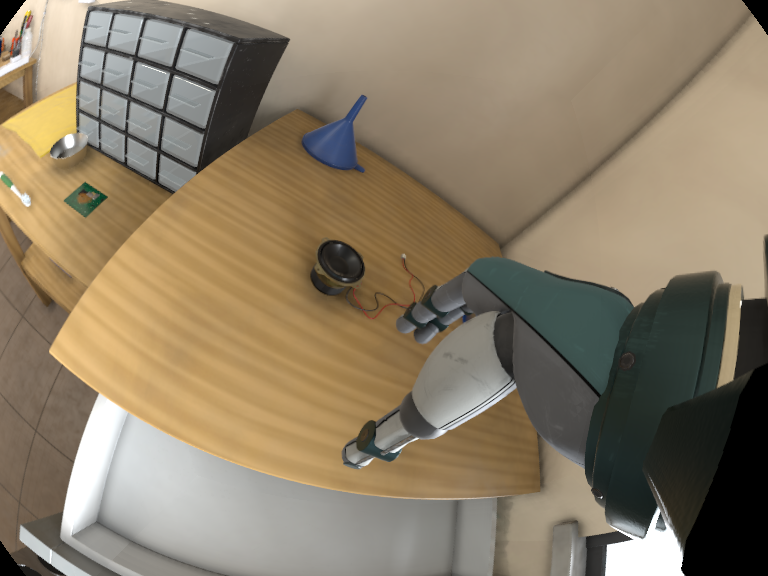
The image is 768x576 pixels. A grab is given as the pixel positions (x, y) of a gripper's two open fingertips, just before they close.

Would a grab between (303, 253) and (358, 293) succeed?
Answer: Yes

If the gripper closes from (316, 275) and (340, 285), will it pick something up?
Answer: No

